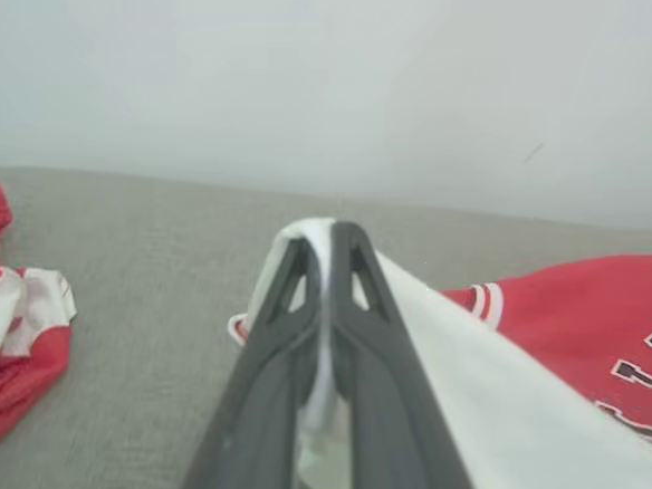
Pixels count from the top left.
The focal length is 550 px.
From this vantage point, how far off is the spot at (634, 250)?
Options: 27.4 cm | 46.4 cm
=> 46.4 cm
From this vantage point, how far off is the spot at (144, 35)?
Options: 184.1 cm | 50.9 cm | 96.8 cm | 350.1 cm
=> 50.9 cm
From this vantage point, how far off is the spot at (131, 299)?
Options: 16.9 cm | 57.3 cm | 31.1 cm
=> 31.1 cm
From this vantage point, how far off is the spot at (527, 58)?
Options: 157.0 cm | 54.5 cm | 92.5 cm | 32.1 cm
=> 54.5 cm
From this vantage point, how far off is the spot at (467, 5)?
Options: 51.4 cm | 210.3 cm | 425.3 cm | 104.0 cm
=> 51.4 cm
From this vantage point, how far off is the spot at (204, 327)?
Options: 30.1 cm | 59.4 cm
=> 30.1 cm
